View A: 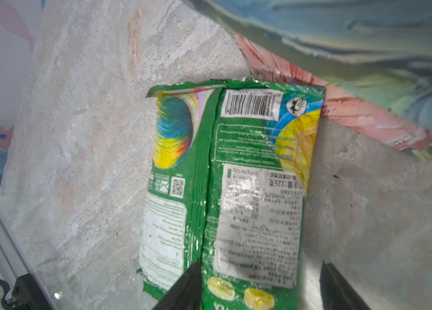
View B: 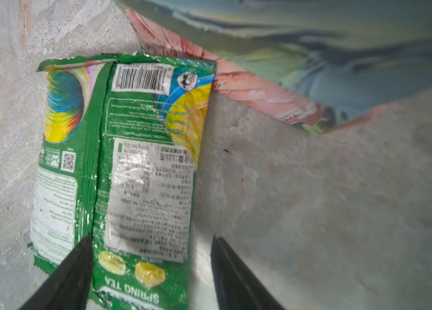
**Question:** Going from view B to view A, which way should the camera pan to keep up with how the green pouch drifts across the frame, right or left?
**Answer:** right

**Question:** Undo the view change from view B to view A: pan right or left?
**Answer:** right

